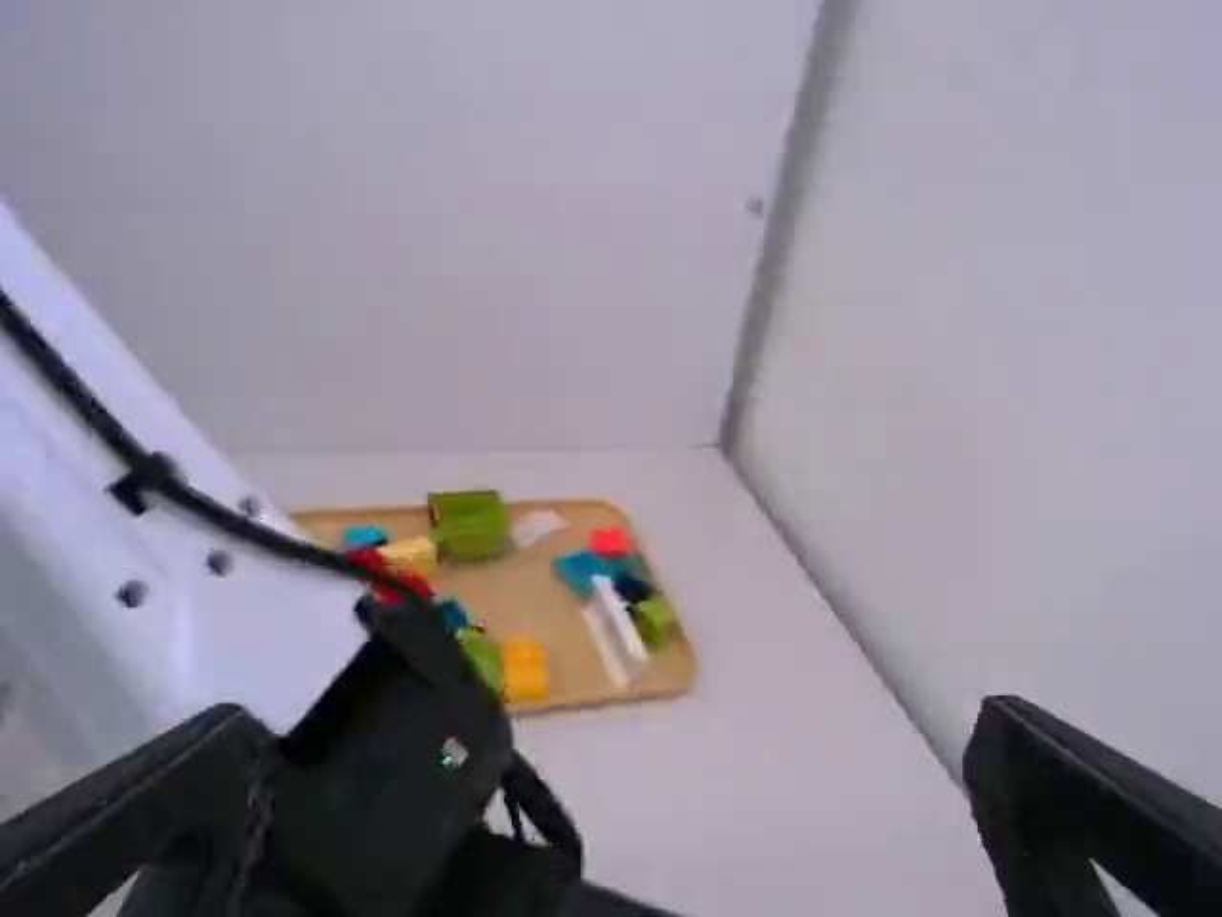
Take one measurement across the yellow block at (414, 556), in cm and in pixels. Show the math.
Actual size: about 4.4 cm
Endpoints: (384, 556), (436, 556)
Apparent size = 436 - 384 = 52 px
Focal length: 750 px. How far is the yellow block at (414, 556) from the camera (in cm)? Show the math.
Distance = focal length * actual size / apparent size = 750 * 4.4 / 52 = 63.5 cm
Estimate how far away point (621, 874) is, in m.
0.47
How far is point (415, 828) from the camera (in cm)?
17.4
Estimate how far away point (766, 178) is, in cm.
81.5
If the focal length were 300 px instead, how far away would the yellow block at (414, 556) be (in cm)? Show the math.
Distance = focal length * actual size / apparent size = 300 * 4.4 / 52 = 25.4 cm
